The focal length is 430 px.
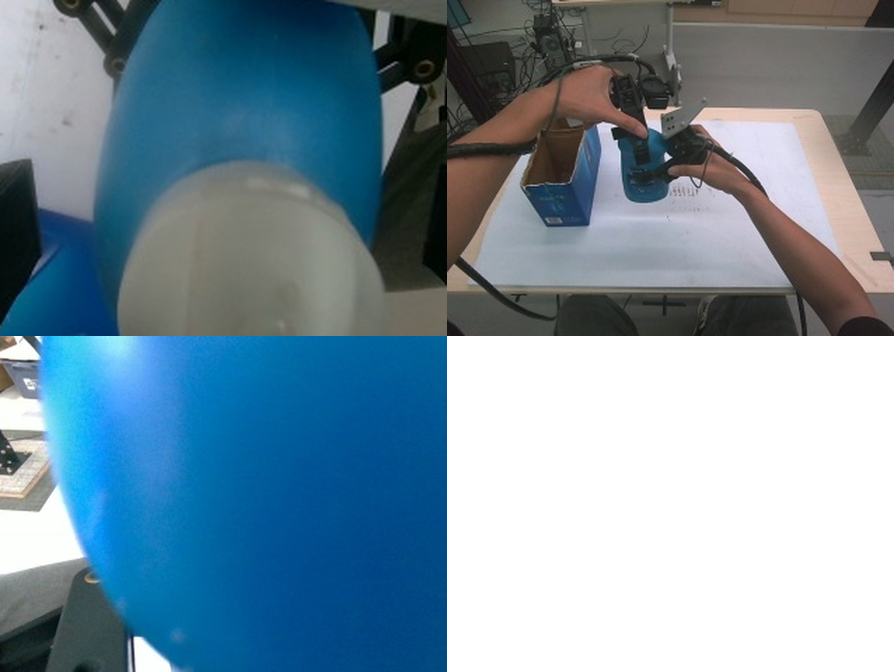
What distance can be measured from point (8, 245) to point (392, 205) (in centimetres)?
41.8

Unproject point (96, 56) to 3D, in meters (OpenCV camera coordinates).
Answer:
(-0.099, -0.087, 0.324)

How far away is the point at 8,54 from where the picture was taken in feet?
1.049

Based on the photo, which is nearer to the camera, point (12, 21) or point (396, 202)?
point (12, 21)

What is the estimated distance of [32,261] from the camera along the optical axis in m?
0.115

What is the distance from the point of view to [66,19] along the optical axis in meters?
0.315

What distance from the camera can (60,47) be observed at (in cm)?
32.0

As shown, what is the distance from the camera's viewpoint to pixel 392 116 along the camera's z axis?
352 millimetres

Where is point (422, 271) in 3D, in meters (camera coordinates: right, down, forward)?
(0.203, 0.106, 0.466)

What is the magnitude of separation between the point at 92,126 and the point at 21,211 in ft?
0.798

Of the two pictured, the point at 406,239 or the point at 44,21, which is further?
the point at 406,239

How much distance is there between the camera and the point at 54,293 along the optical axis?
25.4 centimetres

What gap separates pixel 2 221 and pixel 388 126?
0.320m

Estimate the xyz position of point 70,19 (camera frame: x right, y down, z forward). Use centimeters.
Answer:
(-11.7, -11.4, 31.5)

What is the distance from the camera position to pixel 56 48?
1.052ft

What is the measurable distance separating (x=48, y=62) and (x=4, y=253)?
0.861 feet

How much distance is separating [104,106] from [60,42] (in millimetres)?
59

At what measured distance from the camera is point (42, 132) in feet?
1.109

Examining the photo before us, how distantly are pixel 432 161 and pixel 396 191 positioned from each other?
55mm

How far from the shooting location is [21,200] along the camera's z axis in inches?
4.18
